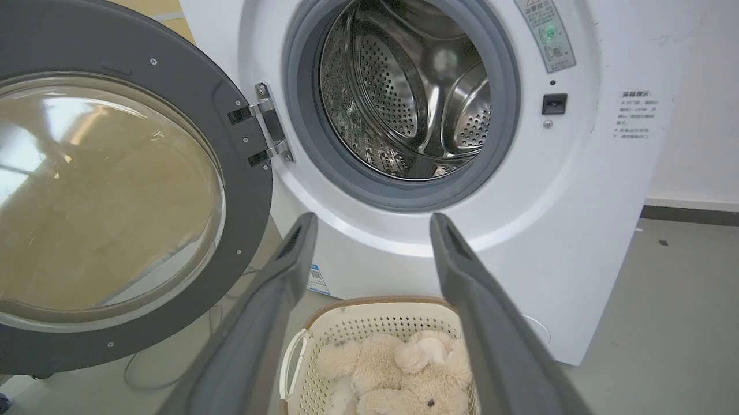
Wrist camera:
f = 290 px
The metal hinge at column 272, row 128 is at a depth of 48.0 cm.
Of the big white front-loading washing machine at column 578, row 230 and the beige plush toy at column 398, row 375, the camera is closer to the big white front-loading washing machine.
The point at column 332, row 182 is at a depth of 51.2 cm.
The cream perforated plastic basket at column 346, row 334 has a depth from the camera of 55.3 cm.
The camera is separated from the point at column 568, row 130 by 29.8 cm.
